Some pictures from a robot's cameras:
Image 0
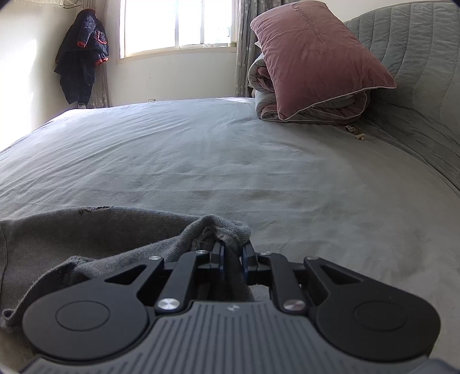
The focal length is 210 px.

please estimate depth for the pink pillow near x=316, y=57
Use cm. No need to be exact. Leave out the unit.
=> 52
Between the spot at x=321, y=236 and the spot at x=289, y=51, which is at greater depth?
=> spot at x=289, y=51
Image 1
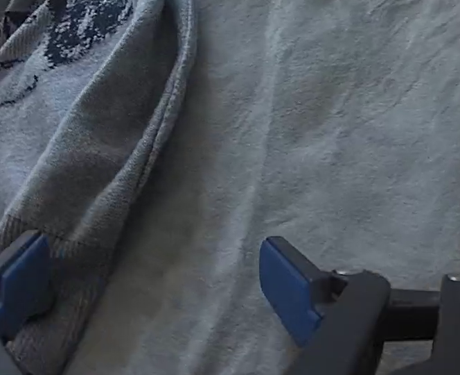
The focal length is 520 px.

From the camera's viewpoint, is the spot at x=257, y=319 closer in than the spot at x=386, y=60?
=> Yes
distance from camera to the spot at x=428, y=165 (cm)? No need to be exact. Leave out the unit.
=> 16
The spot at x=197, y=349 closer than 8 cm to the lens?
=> No
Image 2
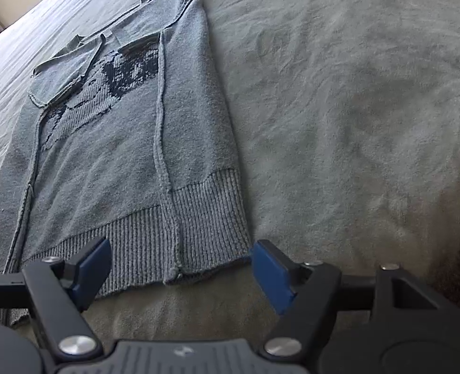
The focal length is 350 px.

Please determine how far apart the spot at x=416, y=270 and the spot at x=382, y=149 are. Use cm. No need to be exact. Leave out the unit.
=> 8
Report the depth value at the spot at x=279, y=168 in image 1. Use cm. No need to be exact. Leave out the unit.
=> 19
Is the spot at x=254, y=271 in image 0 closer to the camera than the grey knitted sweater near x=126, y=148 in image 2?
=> Yes
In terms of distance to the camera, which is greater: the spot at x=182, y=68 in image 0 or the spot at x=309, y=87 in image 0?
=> spot at x=182, y=68 in image 0
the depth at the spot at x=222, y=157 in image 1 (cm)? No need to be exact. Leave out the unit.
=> 21
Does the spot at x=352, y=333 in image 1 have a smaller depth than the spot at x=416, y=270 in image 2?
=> Yes
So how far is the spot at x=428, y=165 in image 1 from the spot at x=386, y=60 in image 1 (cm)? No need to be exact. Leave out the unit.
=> 5
